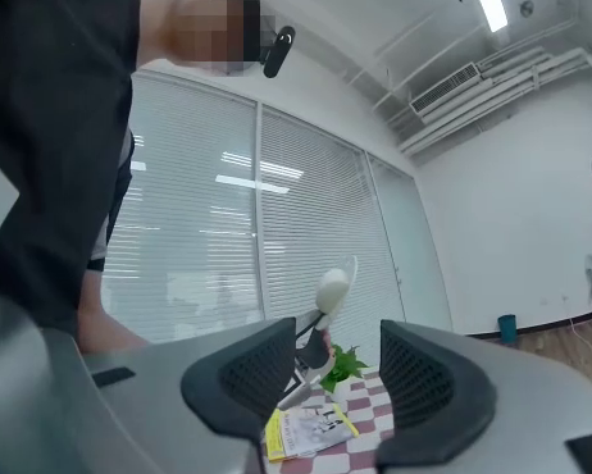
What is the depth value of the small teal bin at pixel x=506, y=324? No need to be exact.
Around 127 centimetres.
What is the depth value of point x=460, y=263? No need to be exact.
Around 183 centimetres.
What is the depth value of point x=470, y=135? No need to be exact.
Around 177 centimetres.
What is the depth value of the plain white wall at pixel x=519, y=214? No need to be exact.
Around 128 centimetres.
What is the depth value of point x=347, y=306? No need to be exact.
Around 108 centimetres.
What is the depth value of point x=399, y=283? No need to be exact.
Around 140 centimetres.
